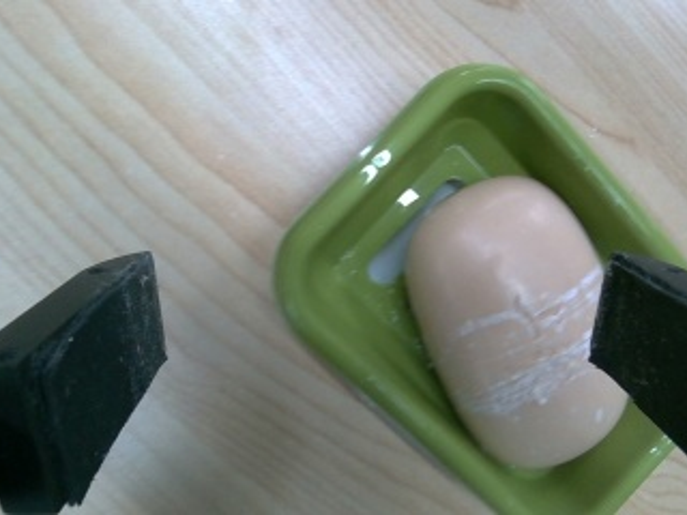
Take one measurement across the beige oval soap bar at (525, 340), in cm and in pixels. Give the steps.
Real span ≈ 8.7 cm
Edge pixels: (471, 188), (568, 460)
Apparent span = √((568 − 471)² + (460 − 188)²) = 289 px
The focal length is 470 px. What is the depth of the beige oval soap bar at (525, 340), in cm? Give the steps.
Distance from the camera = focal length × real span ÷ apparent span = 470 × 8.7 ÷ 289 = 14.1 cm
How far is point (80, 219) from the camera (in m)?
0.146
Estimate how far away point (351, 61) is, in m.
0.153
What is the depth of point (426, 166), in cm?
15.0
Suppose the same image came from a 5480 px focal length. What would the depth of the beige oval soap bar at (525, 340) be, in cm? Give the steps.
Distance from the camera = focal length × real span ÷ apparent span = 5480 × 8.7 ÷ 289 = 165.0 cm
